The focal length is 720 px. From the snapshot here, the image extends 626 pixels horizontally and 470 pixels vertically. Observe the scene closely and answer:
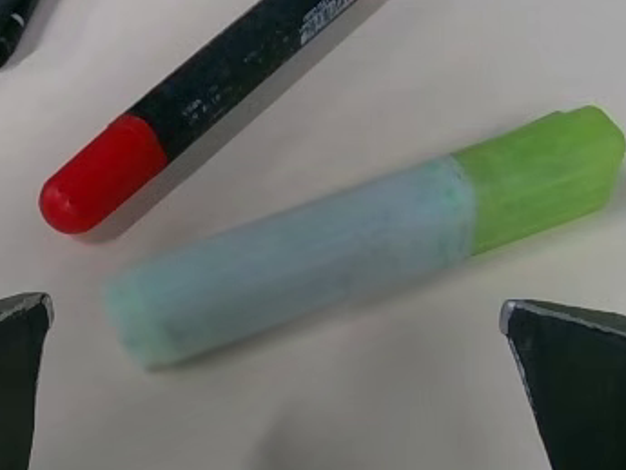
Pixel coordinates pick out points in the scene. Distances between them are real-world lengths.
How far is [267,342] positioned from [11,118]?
0.389 ft

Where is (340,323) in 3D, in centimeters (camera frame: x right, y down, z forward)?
(0.6, 2.1, 17.0)

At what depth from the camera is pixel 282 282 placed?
0.150 metres

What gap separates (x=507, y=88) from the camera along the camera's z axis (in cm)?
20.7

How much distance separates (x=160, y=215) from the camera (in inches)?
7.57

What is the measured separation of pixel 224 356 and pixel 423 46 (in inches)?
4.47

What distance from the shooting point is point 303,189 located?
0.192 meters

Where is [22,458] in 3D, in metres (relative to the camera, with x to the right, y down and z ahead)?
(-0.035, 0.027, 0.083)

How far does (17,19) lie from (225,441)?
0.162m

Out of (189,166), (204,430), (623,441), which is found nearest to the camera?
(623,441)

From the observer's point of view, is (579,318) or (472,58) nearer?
(579,318)

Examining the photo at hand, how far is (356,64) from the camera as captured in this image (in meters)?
0.218

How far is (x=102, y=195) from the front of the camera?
0.175m

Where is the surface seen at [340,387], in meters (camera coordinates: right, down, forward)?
(0.006, 0.034, 0.160)

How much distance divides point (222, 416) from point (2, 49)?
15.1 cm

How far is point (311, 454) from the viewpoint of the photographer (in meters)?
0.150

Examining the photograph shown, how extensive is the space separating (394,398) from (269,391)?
2.7 cm

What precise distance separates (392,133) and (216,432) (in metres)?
0.094

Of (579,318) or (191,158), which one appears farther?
(191,158)

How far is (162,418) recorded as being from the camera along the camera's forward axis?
0.156 meters

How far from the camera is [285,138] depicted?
8.01 inches

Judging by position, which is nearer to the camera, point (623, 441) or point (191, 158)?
point (623, 441)

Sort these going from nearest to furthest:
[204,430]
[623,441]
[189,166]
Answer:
[623,441] → [204,430] → [189,166]
